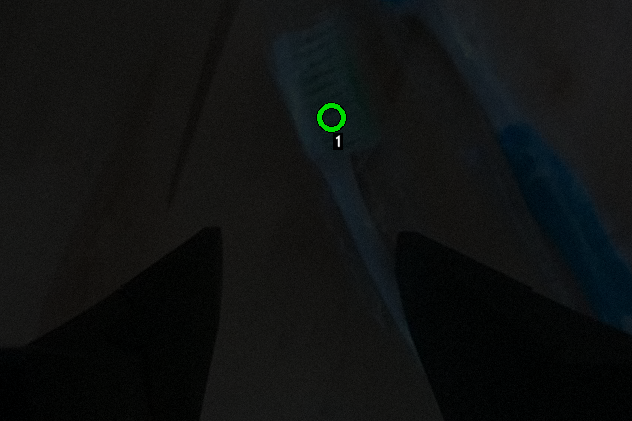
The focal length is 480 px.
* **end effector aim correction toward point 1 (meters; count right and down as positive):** [0.005, -0.027]
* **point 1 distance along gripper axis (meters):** 0.014
